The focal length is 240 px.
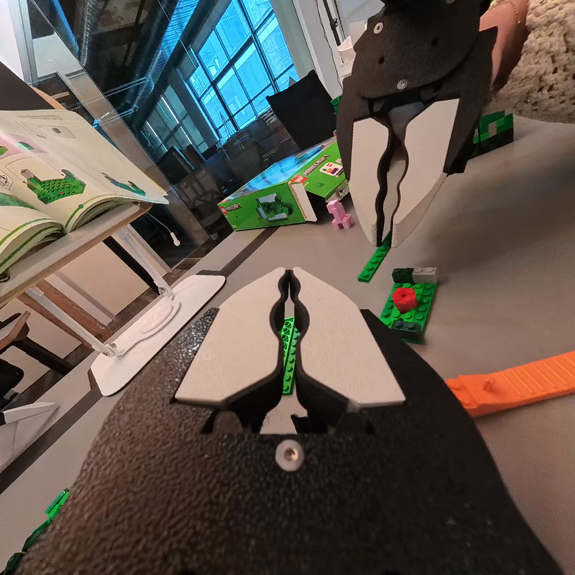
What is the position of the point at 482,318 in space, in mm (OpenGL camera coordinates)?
(125, -20, -155)

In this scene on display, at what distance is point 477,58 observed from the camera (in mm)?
136

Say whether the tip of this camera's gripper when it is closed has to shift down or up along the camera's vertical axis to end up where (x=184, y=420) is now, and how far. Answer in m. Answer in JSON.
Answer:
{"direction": "down", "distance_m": 0.042}

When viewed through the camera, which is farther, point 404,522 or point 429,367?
point 429,367

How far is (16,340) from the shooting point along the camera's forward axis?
1322 millimetres

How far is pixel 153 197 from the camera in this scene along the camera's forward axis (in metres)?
0.38

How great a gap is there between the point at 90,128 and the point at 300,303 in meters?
0.51

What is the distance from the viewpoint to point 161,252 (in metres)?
3.62

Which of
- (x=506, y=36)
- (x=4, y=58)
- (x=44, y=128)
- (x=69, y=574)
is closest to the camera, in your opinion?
(x=69, y=574)

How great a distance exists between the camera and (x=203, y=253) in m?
3.42

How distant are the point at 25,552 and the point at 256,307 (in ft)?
0.90

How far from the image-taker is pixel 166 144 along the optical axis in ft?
16.02

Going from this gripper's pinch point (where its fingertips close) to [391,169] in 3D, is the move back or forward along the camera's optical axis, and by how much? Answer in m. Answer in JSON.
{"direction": "forward", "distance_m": 0.240}

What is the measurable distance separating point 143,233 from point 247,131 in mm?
2253

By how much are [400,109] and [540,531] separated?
233 mm

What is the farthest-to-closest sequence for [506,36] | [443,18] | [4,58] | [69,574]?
[4,58] > [506,36] > [443,18] > [69,574]

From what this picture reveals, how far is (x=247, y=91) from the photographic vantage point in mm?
4639

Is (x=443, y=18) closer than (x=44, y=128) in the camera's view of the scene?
Yes

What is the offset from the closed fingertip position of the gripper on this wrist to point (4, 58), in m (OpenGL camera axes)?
(-2.813, 2.270, -2.254)

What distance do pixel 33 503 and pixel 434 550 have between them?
0.35m

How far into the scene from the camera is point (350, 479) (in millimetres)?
46

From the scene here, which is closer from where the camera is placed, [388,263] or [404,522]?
[404,522]

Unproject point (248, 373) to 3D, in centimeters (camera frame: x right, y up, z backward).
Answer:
(-1.2, -2.5, -7.1)

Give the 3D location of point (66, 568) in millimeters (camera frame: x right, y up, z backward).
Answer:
(-34, -43, -37)

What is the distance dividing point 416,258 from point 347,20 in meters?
4.72

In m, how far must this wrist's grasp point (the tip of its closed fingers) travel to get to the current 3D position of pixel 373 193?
0.09

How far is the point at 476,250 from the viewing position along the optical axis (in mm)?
197
